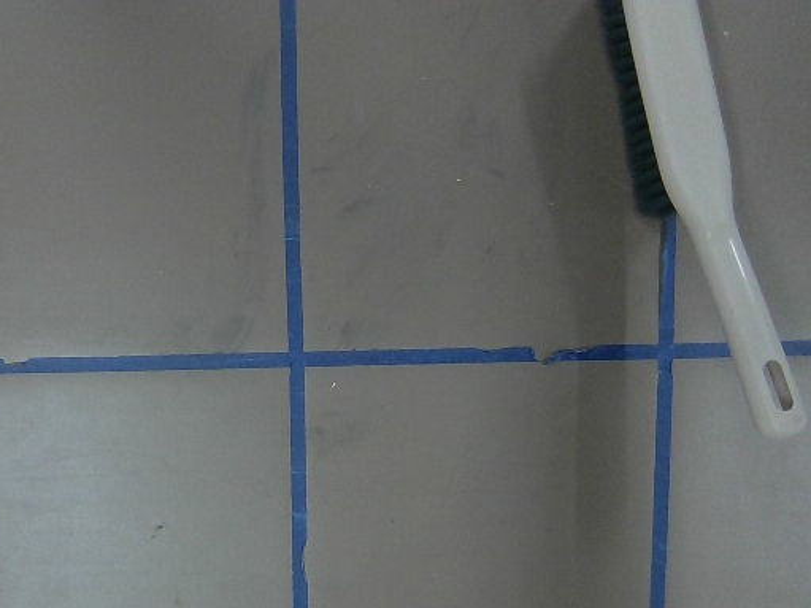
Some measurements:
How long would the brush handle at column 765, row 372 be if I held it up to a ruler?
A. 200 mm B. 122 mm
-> B
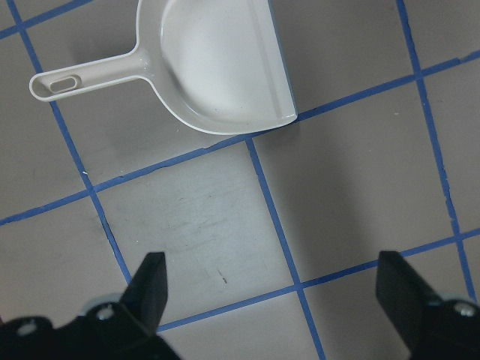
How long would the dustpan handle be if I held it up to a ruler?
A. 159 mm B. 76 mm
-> A
